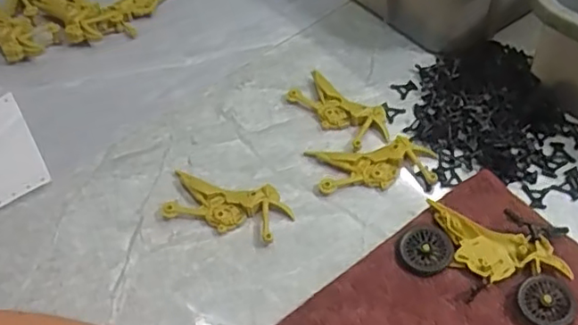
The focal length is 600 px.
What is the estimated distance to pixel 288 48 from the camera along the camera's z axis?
0.61 meters

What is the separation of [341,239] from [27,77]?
37.3 centimetres

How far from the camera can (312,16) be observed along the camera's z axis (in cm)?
64.5

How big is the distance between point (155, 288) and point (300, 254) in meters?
0.11

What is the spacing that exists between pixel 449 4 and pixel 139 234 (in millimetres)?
331

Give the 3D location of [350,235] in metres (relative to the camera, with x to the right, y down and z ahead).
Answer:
(0.047, 0.056, 0.462)

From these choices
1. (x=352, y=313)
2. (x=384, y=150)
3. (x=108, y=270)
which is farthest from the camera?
(x=384, y=150)

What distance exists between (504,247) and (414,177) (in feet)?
0.30

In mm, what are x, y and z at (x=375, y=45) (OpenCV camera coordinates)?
(87, -118, 607)

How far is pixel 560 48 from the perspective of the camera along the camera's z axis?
498mm

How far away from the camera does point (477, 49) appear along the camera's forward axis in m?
0.58

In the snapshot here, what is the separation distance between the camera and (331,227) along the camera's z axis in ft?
1.54

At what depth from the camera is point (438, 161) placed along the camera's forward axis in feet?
1.65

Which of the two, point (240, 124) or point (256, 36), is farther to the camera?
point (256, 36)

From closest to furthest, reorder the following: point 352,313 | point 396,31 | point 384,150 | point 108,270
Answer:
1. point 352,313
2. point 108,270
3. point 384,150
4. point 396,31

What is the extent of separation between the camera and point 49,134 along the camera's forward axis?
55.3 cm

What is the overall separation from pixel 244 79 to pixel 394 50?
15.2cm

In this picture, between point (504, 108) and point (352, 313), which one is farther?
point (504, 108)

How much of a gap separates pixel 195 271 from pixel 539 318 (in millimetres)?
240

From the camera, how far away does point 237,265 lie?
45.1cm

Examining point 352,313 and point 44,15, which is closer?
point 352,313

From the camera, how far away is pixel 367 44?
60.9cm

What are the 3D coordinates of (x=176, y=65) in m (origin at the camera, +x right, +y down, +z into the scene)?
(-0.113, -0.097, 0.605)
